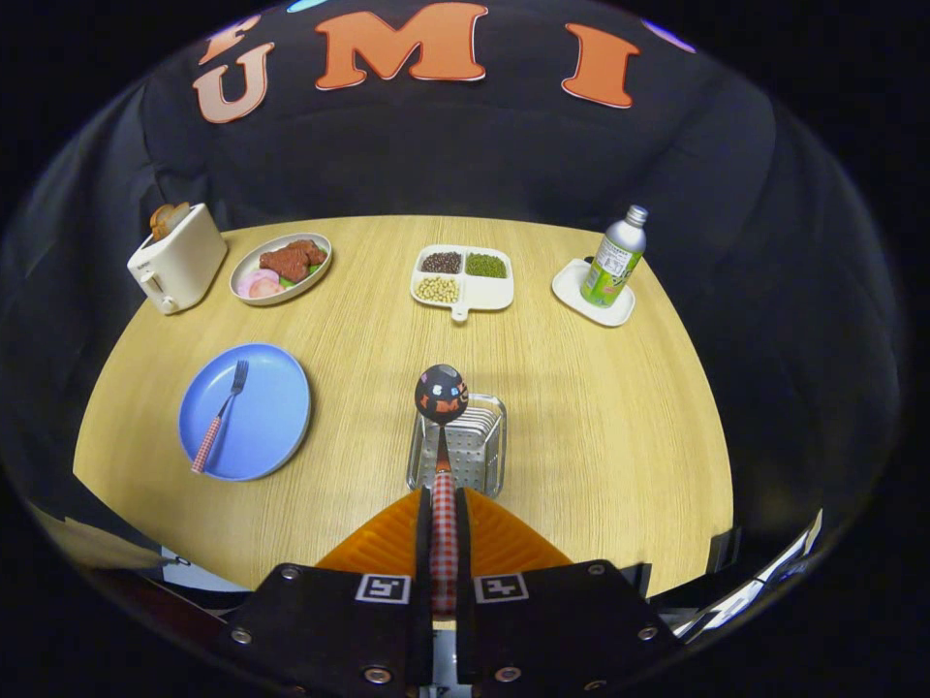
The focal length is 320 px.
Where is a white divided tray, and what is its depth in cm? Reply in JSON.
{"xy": [485, 294], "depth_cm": 45.4}
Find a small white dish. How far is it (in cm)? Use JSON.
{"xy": [567, 282], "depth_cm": 48.3}
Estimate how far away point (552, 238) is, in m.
0.576
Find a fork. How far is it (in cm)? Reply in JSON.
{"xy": [239, 366], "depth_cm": 38.0}
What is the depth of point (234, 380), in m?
0.369
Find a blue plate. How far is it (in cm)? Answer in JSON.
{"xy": [262, 434], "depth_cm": 33.0}
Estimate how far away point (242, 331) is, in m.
0.434
